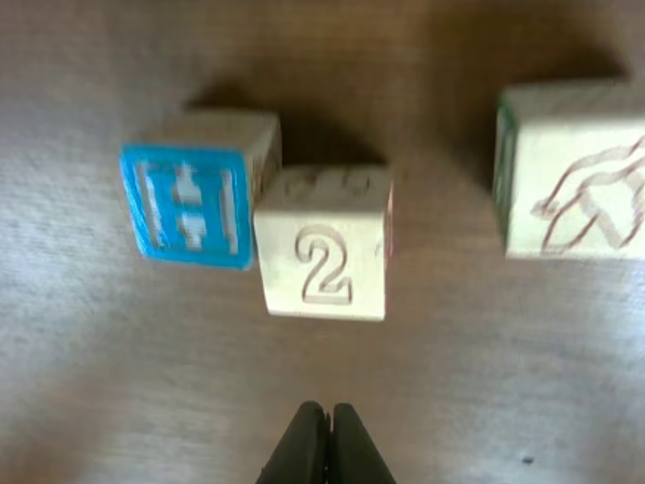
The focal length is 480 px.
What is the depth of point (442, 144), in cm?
12.3
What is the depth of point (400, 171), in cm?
12.9
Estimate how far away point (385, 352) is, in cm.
16.2
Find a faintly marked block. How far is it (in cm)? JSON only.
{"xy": [595, 137], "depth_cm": 8.7}
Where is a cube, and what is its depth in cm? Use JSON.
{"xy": [323, 209], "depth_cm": 10.8}
